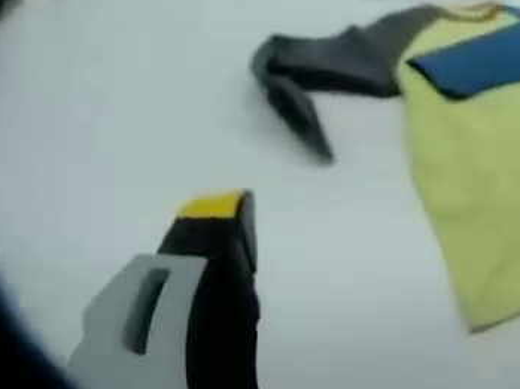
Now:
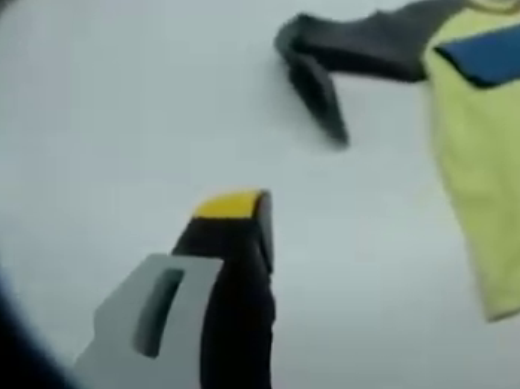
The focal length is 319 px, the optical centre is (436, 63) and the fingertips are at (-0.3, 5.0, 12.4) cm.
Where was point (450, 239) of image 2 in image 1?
[428, 253]
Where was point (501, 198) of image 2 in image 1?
[479, 210]
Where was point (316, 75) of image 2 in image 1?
[292, 95]
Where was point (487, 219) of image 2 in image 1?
[465, 231]
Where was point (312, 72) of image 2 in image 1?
[288, 92]
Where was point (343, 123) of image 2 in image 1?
[323, 140]
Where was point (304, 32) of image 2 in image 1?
[278, 52]
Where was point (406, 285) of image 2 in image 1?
[386, 299]
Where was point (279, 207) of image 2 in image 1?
[261, 211]
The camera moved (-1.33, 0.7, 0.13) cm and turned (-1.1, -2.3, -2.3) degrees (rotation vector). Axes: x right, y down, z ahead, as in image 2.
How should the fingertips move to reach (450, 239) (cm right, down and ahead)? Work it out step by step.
Match in image 1: (428, 253)
Lens distortion: too large to triangulate
Depth by eye ≈ 19.5 cm
Right of the camera ≈ 1.0 cm
Down from the camera ≈ 12.0 cm
From the fingertips = (right, down, depth) - fingertips = (1.0, 12.0, 19.5) - (-0.3, 5.0, 12.4) = (1.3, 7.0, 7.1) cm
Would closing now pinch that exact spot? no
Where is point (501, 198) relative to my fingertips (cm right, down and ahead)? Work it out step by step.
Match in image 1: (479, 210)
Lens distortion: too large to triangulate
Depth by eye ≈ 22.6 cm
Right of the camera ≈ 5.0 cm
Down from the camera ≈ 10.4 cm
From the fingertips = (right, down, depth) - fingertips = (5.0, 10.4, 22.6) - (-0.3, 5.0, 12.4) = (5.3, 5.4, 10.2) cm
Would closing now pinch that exact spot? no
